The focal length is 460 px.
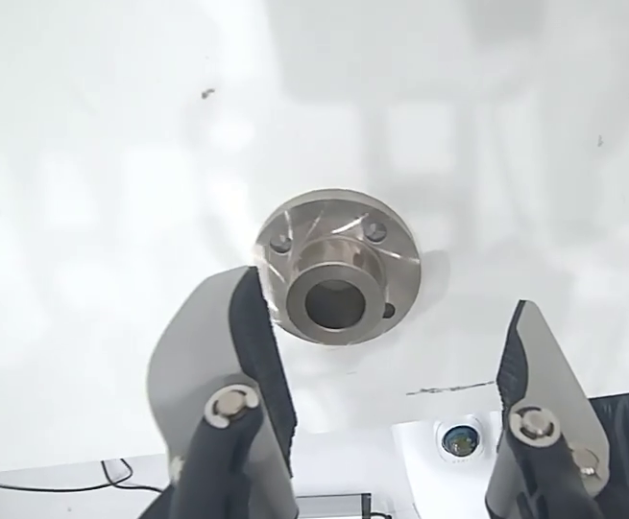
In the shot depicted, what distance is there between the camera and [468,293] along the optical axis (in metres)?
0.162

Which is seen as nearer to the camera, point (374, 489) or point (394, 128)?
point (394, 128)

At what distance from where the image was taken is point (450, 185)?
14.4 cm

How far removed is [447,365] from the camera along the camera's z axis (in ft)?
0.584

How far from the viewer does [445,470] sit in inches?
23.75

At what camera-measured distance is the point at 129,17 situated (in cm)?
13.0

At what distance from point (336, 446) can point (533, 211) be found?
1049mm

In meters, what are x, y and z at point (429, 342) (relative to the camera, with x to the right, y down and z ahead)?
(0.045, 0.032, 0.173)

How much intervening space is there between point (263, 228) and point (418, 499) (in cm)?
67.2

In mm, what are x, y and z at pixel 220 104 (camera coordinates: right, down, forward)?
(-26, -43, 138)

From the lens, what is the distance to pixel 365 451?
1081 mm

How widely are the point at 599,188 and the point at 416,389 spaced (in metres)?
0.104

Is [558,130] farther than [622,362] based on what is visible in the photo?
No

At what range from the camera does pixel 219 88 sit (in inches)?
5.37

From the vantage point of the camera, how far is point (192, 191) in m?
0.152

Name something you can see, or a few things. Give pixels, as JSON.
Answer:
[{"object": "small metal flange", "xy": [338, 278]}]

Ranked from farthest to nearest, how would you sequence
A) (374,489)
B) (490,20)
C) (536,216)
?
(374,489)
(536,216)
(490,20)

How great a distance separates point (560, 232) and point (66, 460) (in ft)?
0.750
